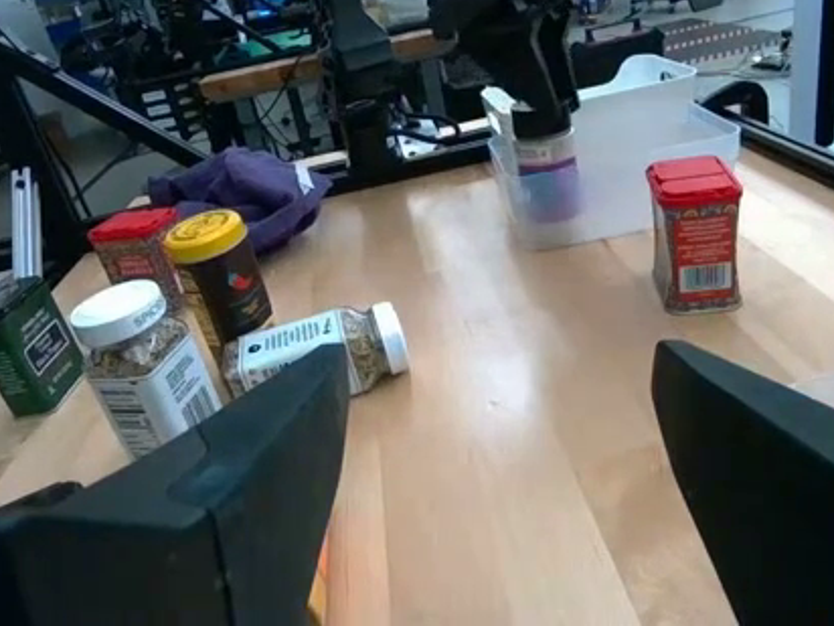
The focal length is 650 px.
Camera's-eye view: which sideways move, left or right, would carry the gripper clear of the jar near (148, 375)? right
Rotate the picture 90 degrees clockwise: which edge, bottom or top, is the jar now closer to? top
